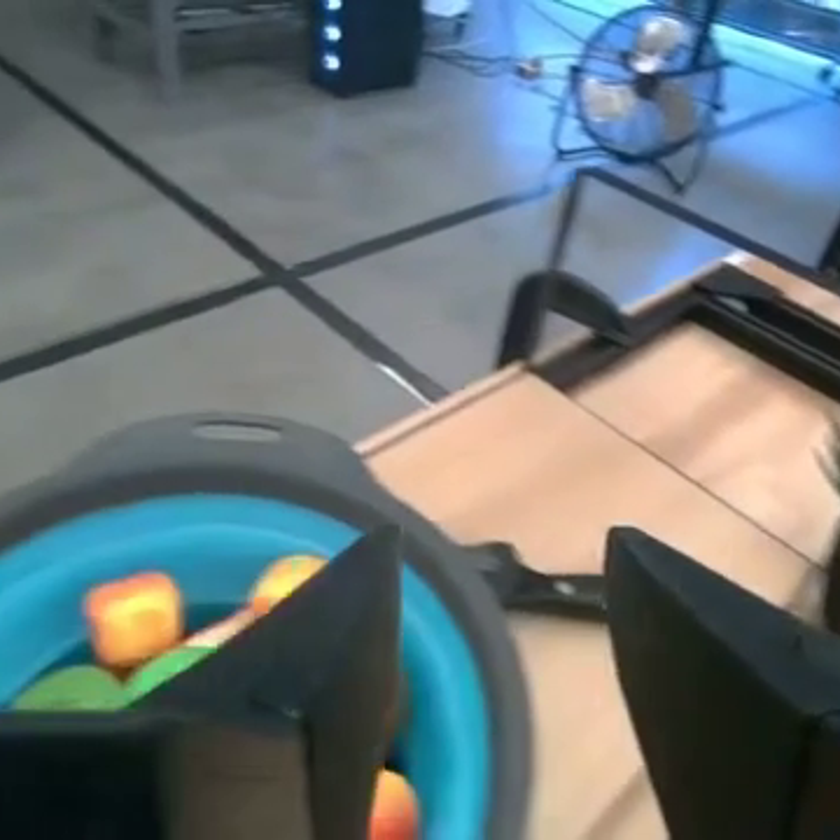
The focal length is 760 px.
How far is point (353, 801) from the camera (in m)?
0.073
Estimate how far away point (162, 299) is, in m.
2.046
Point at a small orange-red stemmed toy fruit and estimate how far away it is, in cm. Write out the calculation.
Position in the image: (131, 605)
Endpoints: (125, 580), (147, 658)
Size in the image = √((147 − 125)² + (658 − 580)²) = 81 px
Real size ≈ 2.7 cm
Depth = focal length × real size ÷ size in the image = 760 × 2.7 ÷ 81 = 25.3 cm
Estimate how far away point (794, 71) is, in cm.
397.0
